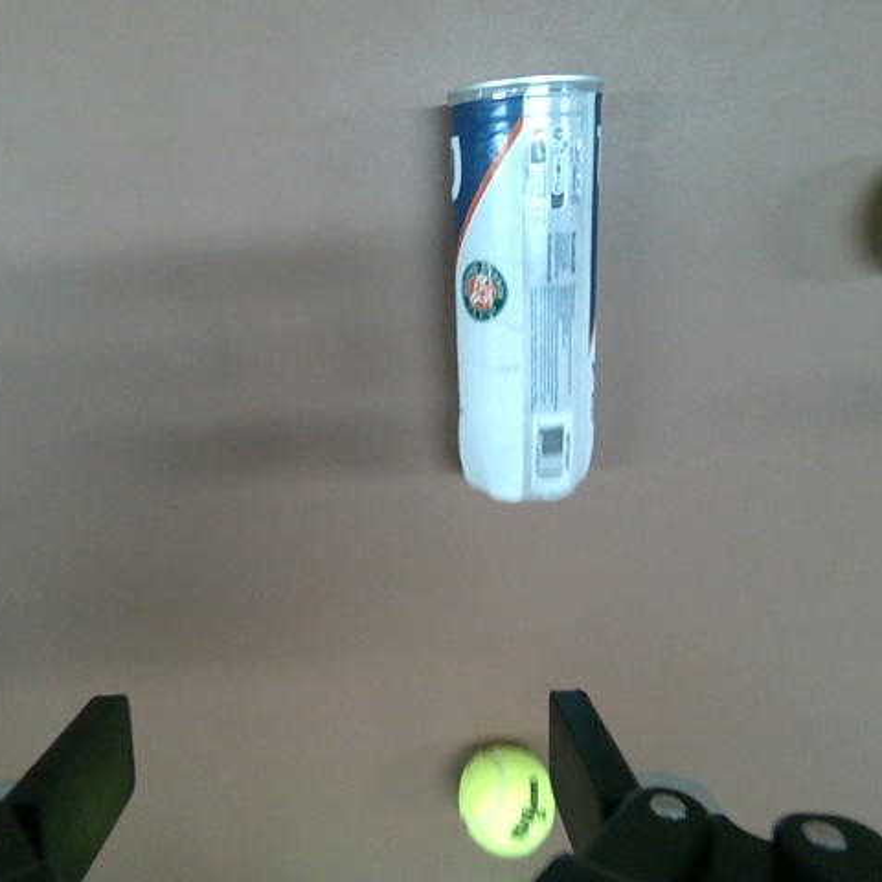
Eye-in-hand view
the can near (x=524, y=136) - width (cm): 6.8
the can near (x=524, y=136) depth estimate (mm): 319
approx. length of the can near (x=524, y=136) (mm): 203
